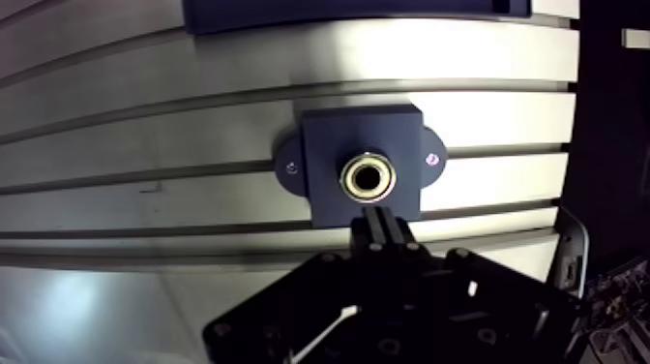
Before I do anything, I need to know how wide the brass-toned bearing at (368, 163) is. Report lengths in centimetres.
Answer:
My estimate is 3.3cm.
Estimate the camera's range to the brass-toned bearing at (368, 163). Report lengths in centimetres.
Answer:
I'd estimate 22.3cm.
